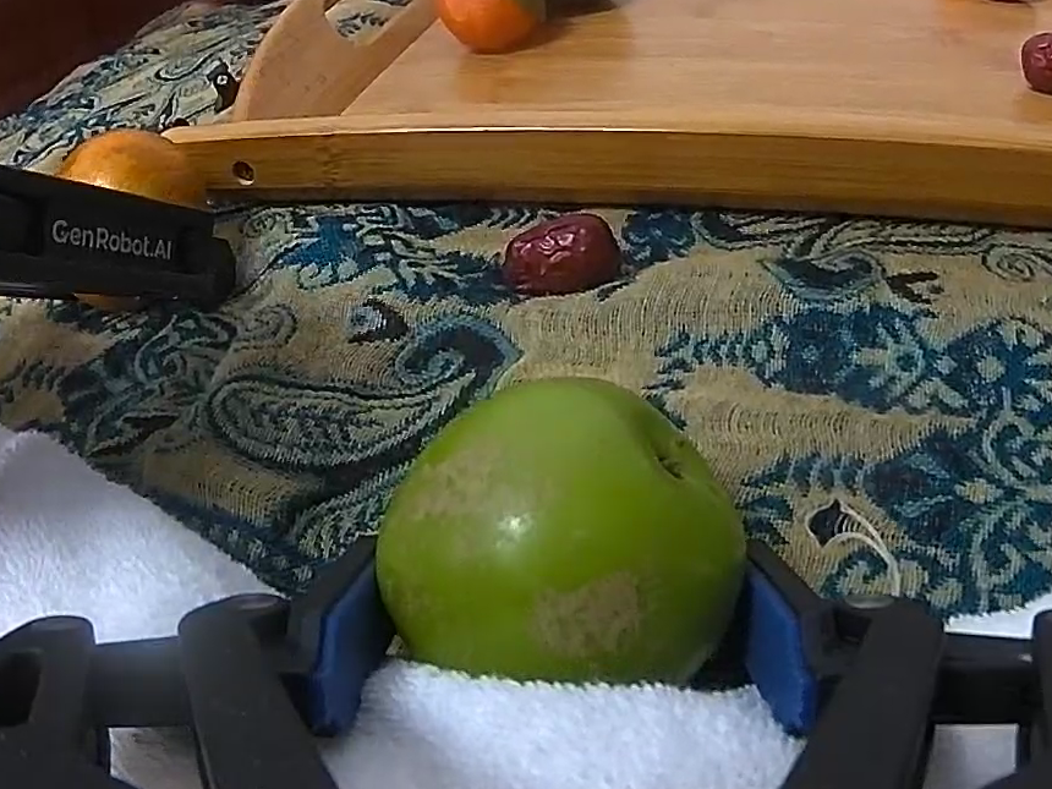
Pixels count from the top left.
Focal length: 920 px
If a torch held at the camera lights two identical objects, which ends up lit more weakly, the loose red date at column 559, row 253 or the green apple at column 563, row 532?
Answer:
the loose red date
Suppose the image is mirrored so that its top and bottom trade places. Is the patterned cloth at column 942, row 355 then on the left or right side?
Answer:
right
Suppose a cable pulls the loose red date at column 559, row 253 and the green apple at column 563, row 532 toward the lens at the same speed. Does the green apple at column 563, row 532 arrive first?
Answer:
yes
